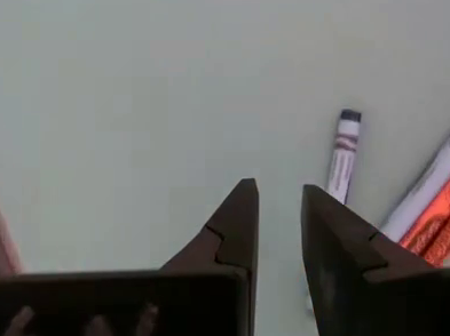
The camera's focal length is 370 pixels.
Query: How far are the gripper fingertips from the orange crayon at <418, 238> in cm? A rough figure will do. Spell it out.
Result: Eight centimetres.
